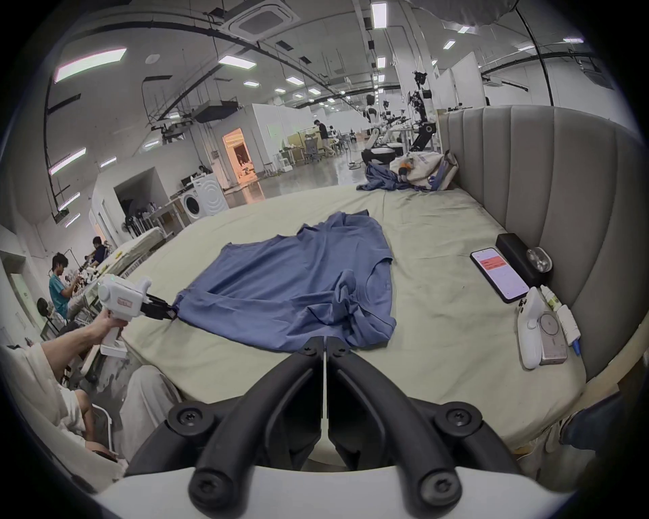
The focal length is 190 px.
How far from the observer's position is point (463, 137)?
511 mm

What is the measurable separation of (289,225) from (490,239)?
671 mm

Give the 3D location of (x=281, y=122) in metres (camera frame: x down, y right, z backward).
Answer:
(-5.338, -1.649, -6.102)

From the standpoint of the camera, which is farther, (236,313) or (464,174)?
(464,174)

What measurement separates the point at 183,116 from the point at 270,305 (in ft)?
28.182

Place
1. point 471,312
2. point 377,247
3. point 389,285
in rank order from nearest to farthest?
1. point 471,312
2. point 389,285
3. point 377,247

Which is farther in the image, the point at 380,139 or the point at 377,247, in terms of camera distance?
the point at 380,139

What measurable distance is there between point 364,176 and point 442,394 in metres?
3.492

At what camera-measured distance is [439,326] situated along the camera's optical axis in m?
0.259

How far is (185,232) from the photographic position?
124.9 cm

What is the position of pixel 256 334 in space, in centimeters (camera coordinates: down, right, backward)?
(14.1, -12.9, -33.2)

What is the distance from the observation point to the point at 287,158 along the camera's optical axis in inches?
250.28

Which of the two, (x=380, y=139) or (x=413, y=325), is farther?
(x=380, y=139)

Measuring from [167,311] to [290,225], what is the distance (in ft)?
1.721

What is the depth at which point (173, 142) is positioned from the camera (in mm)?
4866

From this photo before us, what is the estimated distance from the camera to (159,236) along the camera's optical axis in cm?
163.0

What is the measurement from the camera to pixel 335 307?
1.007 feet

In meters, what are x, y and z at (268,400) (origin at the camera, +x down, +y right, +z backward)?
(0.051, -0.020, -0.056)

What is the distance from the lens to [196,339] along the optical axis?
34.6 cm

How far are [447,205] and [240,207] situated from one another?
1.277 metres

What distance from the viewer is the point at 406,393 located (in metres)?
0.197

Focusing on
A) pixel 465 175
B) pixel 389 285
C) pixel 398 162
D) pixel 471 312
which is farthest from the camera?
pixel 398 162

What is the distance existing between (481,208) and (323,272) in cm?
57.8
